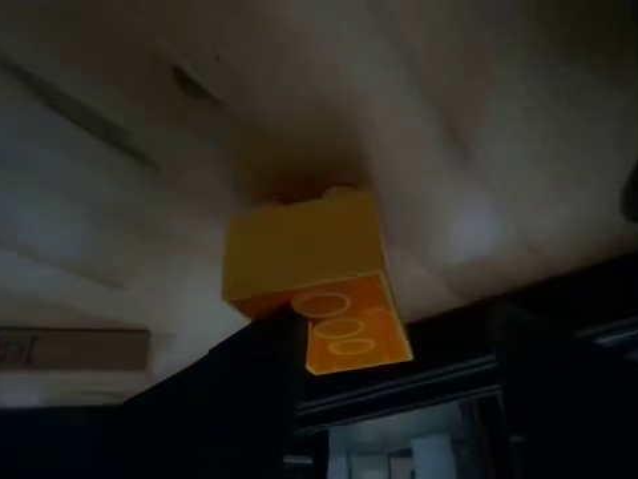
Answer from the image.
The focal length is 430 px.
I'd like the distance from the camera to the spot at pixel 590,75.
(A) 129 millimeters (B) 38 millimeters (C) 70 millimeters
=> C
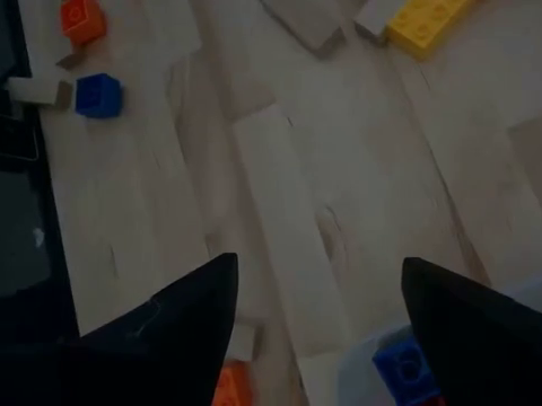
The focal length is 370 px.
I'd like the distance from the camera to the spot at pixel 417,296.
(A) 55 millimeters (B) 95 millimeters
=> B
